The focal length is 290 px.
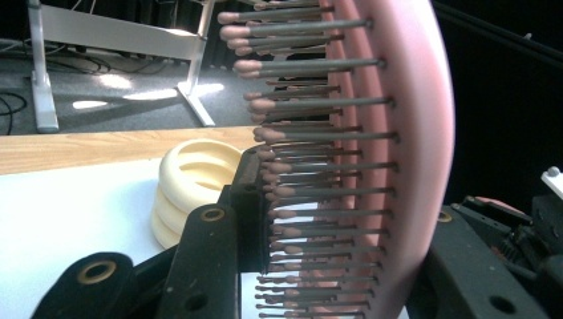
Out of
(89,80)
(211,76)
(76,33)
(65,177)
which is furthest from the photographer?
(211,76)

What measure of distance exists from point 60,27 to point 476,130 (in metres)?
1.781

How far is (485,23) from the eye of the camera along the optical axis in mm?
921

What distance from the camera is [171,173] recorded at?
0.860ft

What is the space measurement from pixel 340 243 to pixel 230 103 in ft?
6.789

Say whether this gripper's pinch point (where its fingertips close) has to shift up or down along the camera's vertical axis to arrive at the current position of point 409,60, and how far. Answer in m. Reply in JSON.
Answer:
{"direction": "up", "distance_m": 0.025}

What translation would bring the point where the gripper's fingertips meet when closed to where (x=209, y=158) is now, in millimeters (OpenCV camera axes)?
(-91, -9, 211)

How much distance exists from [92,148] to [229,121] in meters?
1.467

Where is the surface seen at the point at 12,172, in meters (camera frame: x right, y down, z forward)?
(-0.311, 0.014, 0.331)

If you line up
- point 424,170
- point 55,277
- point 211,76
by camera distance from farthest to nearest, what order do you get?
point 211,76 → point 55,277 → point 424,170

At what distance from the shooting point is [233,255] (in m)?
0.061

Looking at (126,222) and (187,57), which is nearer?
(126,222)

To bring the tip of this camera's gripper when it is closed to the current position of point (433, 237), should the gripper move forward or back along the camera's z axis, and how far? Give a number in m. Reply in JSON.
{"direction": "back", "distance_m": 0.045}

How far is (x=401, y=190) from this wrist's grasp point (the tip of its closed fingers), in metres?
0.057

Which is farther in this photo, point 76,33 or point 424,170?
point 76,33

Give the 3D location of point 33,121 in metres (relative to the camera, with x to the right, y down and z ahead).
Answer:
(-1.066, -0.166, 1.231)

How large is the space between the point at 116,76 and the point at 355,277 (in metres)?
2.051

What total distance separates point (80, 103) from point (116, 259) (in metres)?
1.717

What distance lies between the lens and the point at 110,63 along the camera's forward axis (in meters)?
1.852

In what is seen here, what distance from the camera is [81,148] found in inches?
15.71

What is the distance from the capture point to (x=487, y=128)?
932 millimetres

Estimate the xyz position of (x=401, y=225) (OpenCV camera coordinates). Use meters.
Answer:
(0.026, 0.014, 0.062)

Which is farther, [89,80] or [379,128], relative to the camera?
[89,80]

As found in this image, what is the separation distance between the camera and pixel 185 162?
0.302 m

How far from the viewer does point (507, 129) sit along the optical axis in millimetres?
887

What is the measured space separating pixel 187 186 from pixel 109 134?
0.882 feet

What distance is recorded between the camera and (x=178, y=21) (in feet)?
6.097
